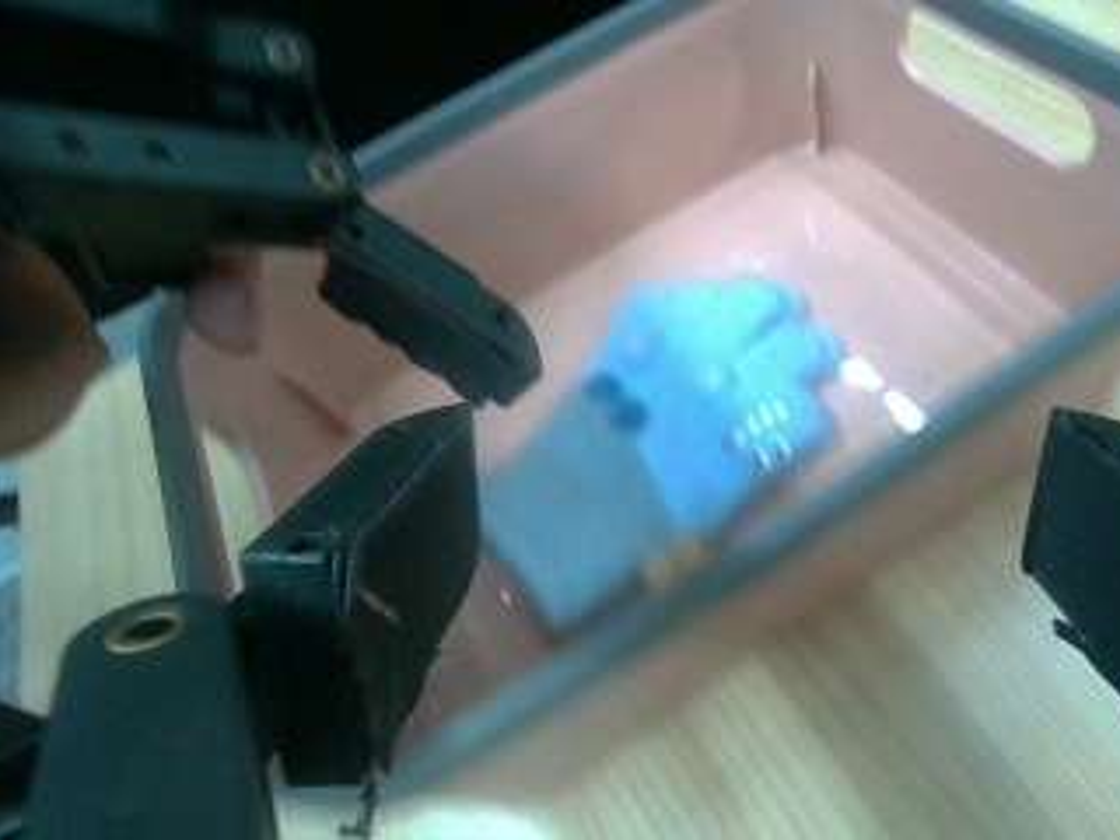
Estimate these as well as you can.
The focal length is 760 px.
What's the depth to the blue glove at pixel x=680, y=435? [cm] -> 24.1 centimeters
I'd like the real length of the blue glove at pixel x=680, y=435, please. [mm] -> 134 millimeters
